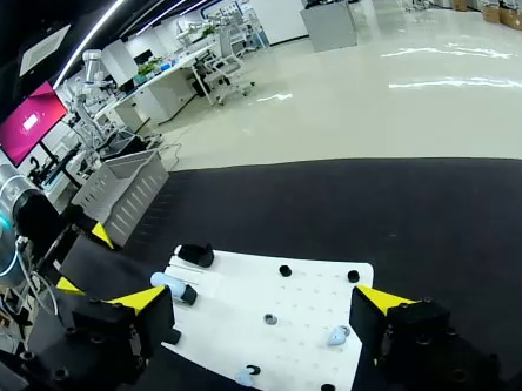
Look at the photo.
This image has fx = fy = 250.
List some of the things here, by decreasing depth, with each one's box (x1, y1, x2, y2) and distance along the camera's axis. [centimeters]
- white office chair: [205, 28, 255, 106]; 289.3 cm
- white desk: [93, 45, 213, 120]; 266.3 cm
- gray plastic basket: [72, 150, 168, 247]; 66.0 cm
- black plastic part: [176, 243, 214, 268]; 32.1 cm
- light blue plastic part: [328, 325, 350, 346]; 20.3 cm
- light blue plastic part: [234, 368, 254, 387]; 19.0 cm

